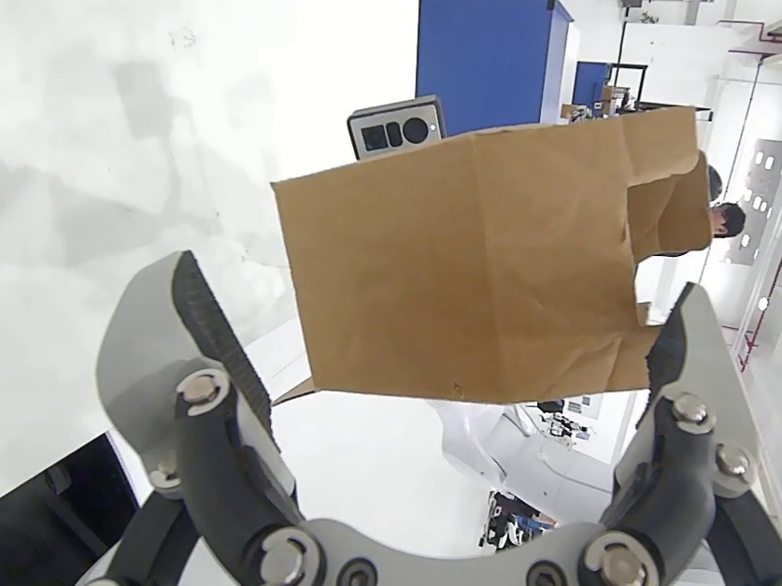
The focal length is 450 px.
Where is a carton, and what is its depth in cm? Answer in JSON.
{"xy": [476, 269], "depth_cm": 13.2}
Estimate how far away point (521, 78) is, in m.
1.034
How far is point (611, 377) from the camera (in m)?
0.130
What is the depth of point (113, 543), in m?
0.713
